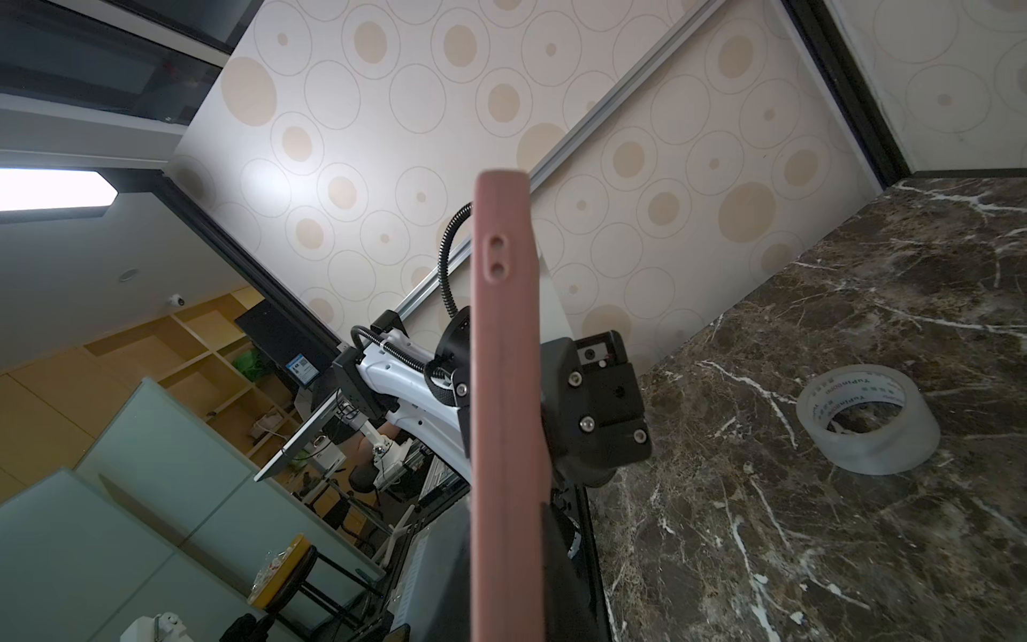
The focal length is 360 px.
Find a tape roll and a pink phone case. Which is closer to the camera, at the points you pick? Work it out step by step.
Tape roll: pixel (886, 451), depth: about 33.3 cm
Pink phone case: pixel (508, 440), depth: about 6.6 cm
Comparison: 6.6 < 33.3
Closer: pink phone case
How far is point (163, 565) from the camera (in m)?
2.250
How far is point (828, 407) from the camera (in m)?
0.410
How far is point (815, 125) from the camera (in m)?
0.639
